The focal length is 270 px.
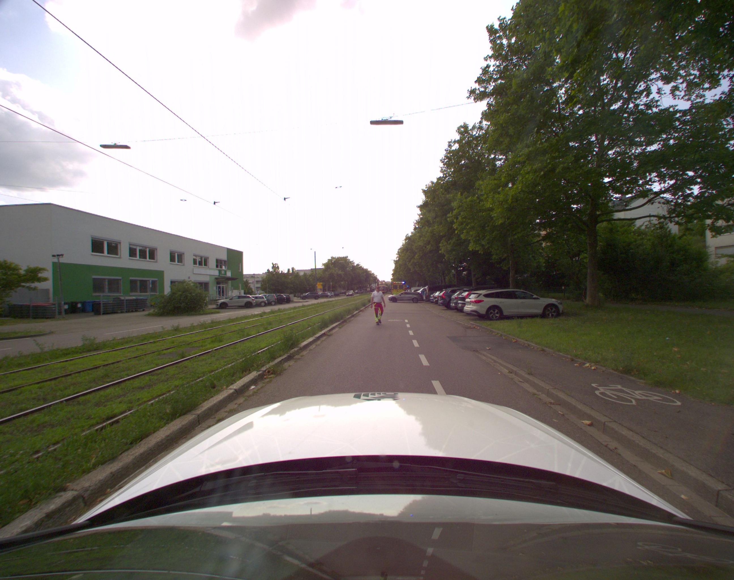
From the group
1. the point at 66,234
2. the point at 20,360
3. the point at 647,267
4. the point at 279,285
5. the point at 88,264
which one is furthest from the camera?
the point at 279,285

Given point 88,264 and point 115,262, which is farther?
point 115,262

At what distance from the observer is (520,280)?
38.5 m

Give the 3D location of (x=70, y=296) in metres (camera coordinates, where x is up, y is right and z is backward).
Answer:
(-0.71, -26.53, -24.13)

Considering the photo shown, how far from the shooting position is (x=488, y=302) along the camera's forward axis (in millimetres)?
13084

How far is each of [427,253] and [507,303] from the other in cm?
2138

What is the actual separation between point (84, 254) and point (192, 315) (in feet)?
43.3

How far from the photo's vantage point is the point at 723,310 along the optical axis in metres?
12.9

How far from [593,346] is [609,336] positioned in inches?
63.4

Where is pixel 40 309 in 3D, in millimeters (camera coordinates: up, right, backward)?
(-1531, -24161, -19982)

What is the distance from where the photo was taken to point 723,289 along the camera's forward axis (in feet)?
49.4

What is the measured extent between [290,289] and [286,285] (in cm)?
590

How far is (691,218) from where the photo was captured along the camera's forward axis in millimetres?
13416

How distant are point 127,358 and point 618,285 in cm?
2738

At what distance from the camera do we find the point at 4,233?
2326 cm

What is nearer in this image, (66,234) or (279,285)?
(66,234)

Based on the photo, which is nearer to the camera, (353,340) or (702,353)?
(702,353)

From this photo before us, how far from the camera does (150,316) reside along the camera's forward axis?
882 inches

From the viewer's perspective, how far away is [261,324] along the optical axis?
12894mm

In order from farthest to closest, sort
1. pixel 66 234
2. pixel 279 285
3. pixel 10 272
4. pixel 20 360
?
pixel 279 285
pixel 66 234
pixel 10 272
pixel 20 360

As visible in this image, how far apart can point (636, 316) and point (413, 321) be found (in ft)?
30.0

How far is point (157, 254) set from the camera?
33.2 meters

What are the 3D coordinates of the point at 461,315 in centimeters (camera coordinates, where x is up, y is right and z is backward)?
(-156, 532, -1641)
